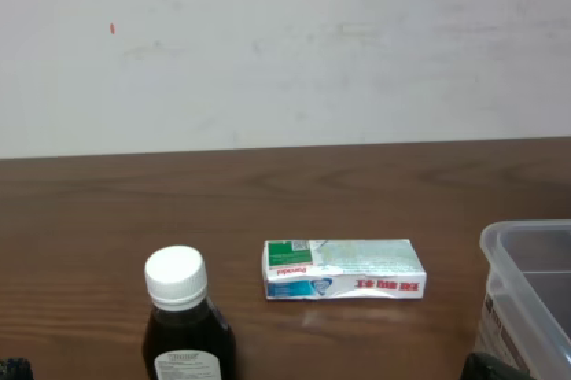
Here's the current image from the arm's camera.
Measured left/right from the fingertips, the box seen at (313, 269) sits 0.06 m right.
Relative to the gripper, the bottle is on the left.
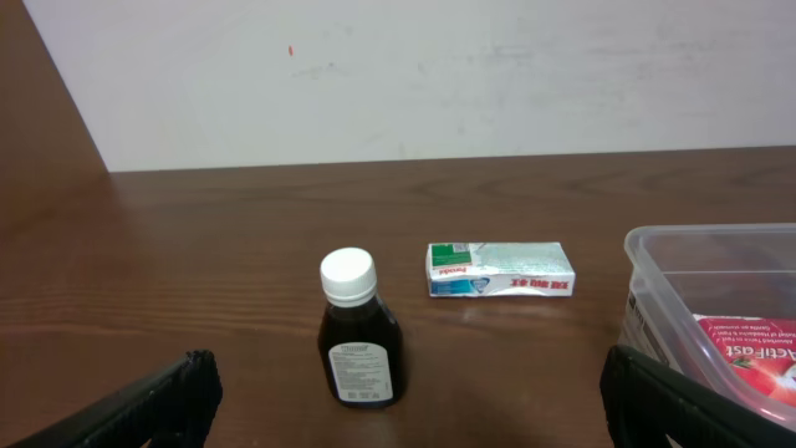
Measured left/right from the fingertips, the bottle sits 0.02 m left.
